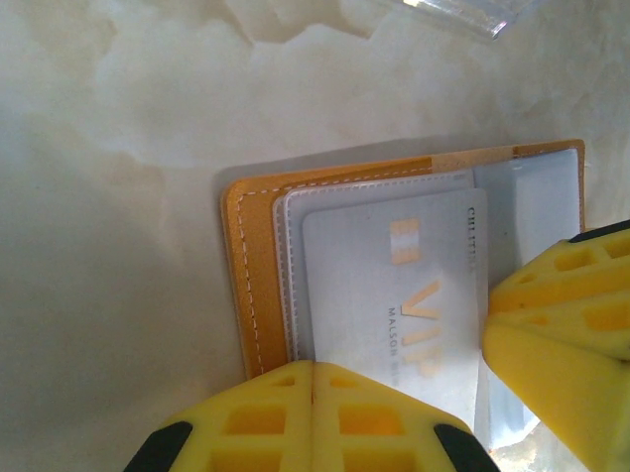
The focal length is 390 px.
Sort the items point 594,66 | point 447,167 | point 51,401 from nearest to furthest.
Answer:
point 51,401, point 447,167, point 594,66

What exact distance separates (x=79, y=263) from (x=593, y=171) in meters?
0.22

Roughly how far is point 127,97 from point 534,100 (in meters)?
0.15

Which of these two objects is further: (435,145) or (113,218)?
(435,145)

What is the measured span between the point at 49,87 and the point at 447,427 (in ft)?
0.28

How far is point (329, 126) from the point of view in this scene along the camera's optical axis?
0.10 meters

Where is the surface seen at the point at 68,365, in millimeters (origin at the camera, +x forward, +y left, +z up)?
(69, 44, -23)

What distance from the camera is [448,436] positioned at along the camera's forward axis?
60 mm

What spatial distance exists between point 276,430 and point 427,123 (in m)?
0.09

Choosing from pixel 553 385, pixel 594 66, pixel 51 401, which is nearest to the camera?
pixel 51 401

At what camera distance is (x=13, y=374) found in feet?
0.21

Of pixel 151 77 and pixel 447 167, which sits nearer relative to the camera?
pixel 151 77

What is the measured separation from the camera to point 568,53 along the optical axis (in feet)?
0.53

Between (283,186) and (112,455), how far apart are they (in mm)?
64

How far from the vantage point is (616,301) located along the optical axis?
90mm

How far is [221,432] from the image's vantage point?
0.204 ft

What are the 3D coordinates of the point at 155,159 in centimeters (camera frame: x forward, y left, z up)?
(7.4, 3.1, 1.5)

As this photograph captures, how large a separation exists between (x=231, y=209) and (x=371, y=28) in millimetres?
61

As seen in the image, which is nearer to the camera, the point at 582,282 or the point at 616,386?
the point at 616,386

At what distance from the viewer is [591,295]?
103 millimetres

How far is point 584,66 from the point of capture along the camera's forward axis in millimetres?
172

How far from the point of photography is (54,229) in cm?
6.6

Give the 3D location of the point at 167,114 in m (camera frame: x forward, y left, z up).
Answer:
(0.075, 0.028, 0.023)
